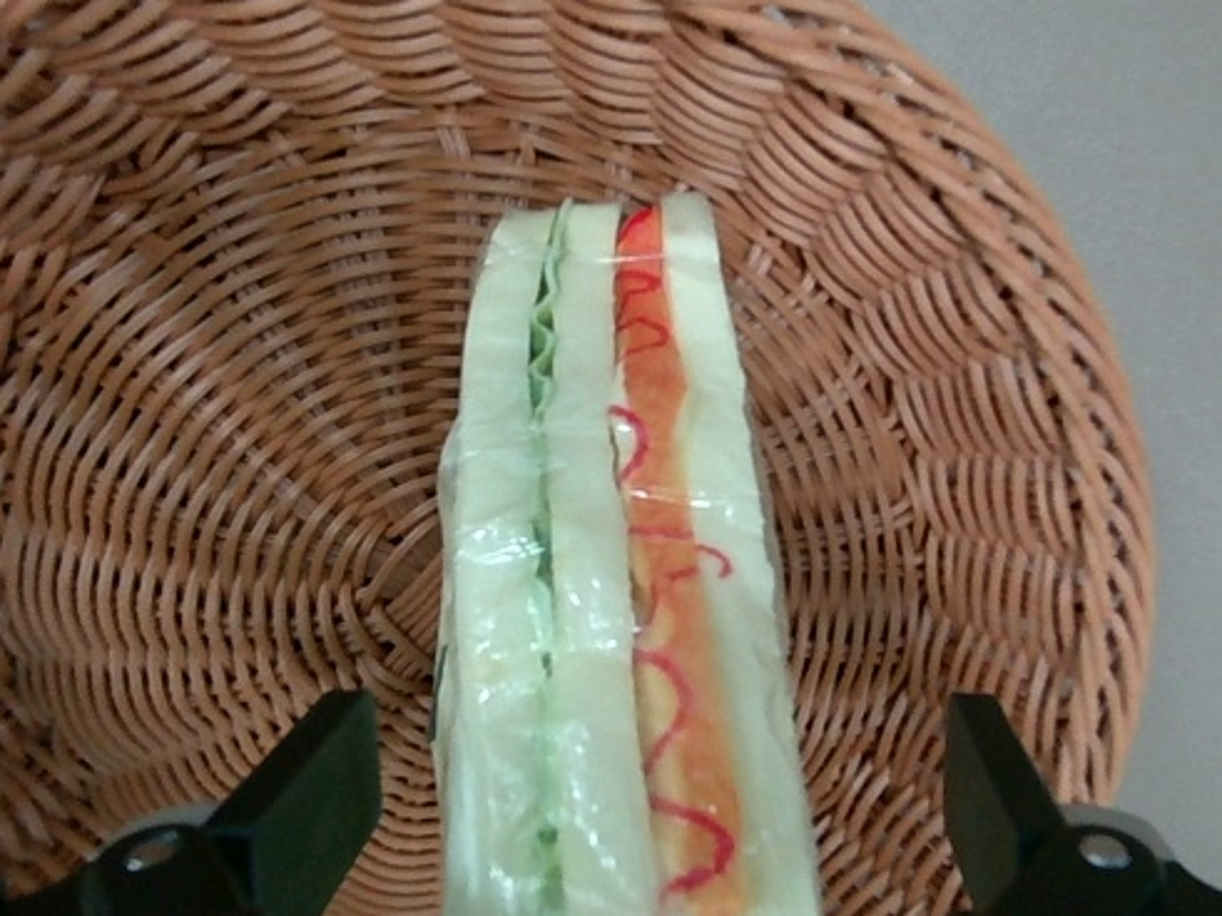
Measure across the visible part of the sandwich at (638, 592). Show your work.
True span ≈ 5.3 cm
Endpoints: (442, 601), (780, 587)
Span in pixels = √((780 - 442)² + (601 - 587)²) = 338 px
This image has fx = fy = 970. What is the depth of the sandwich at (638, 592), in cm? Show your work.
Distance from the camera = focal length · true span / span in pixels = 970 · 5.3 / 338 = 15.2 cm
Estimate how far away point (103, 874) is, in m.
0.101
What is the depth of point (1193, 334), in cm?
24.2
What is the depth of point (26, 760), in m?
0.226
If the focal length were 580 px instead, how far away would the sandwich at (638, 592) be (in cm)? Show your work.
Distance from the camera = focal length · true span / span in pixels = 580 · 5.3 / 338 = 9.1 cm
